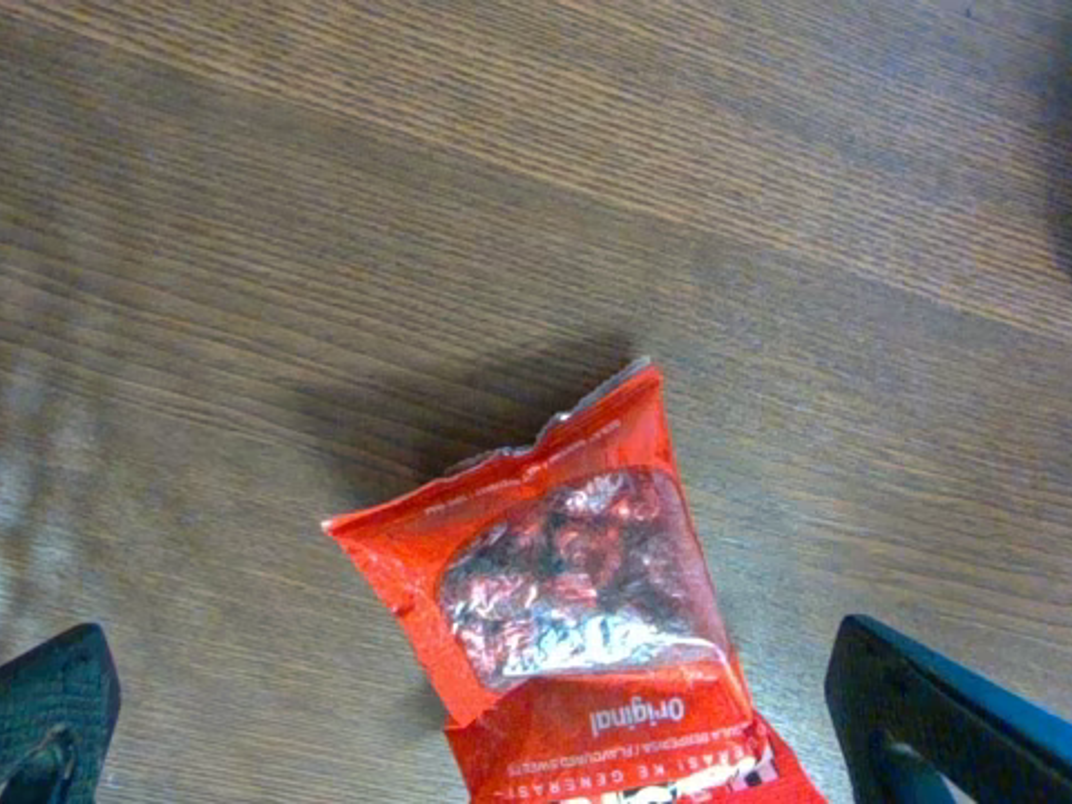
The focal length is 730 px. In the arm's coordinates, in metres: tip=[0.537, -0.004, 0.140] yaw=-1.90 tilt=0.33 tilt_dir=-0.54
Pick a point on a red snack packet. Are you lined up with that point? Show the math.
Red snack packet: at (528, 561)
Going straight down, the gripper lands at: (442, 446)
Gap right in the image ≈ 0.024 m
Gap up in the image ≈ -0.028 m
Image right, in the arm's axes = (cos(yaw), sin(yaw)) = (cos(-1.90), sin(-1.90)) = (-0.323, -0.946)
Image up, in the arm's axes = (-sin(yaw), cos(yaw)) = (0.946, -0.323)
Move = gap right × image right + gap up × image up = 0.024 × (-0.323, -0.946) + (-0.028) × (0.946, -0.323) = (-0.034, -0.014) m
New position = tip + move = (0.537, -0.004) + (-0.034, -0.014) = (0.503, -0.018) m
Distance to move = √((-0.034)² + (-0.014)²) = 0.037 m
Lined up (within 0.02 m)? 0.037 ≥ 0.02, so no
